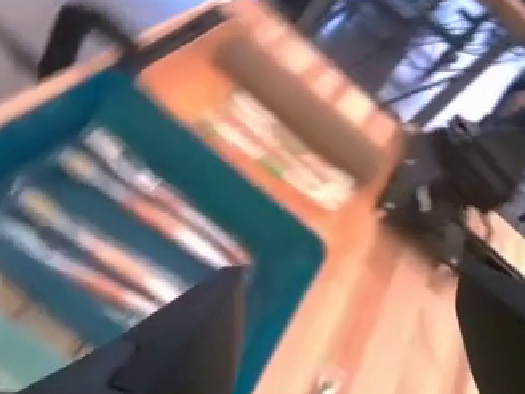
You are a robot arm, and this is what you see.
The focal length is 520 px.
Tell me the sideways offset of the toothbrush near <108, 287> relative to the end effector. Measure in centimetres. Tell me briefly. 16.8 centimeters to the left, more or less.
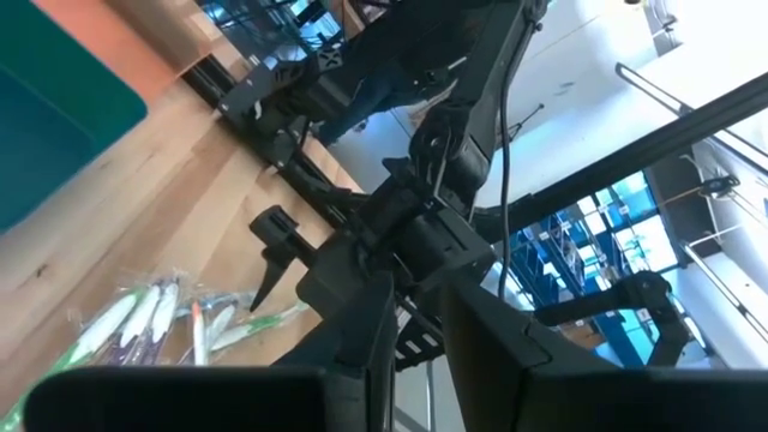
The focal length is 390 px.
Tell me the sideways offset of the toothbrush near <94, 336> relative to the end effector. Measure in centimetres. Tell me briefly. 22.4 centimeters to the left, more or less.
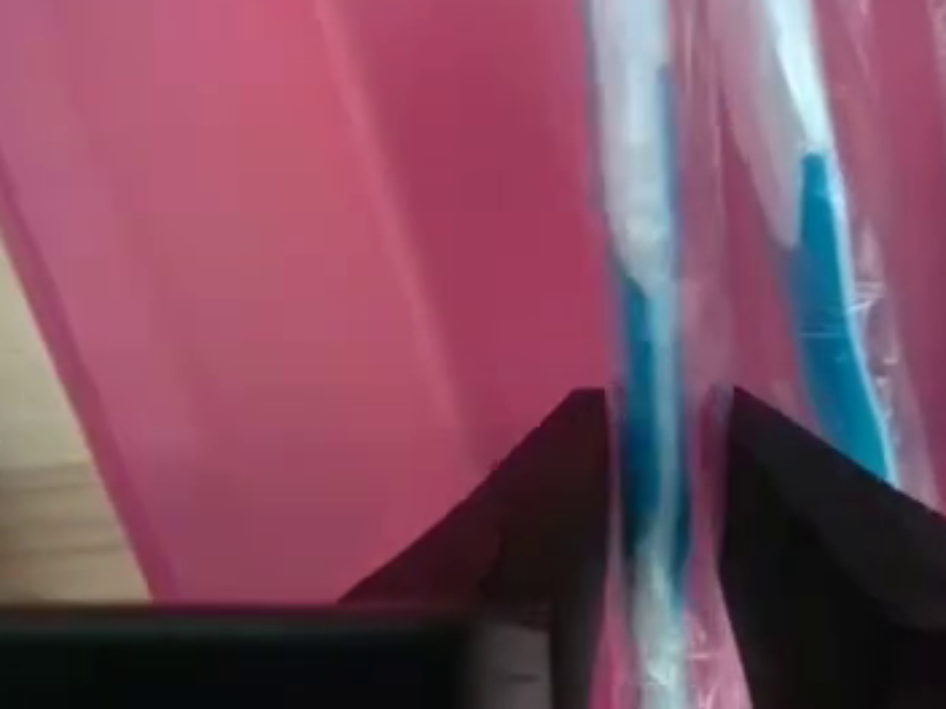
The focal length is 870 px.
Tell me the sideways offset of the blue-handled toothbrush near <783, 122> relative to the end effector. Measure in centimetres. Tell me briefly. 1.5 centimeters to the right, more or less.
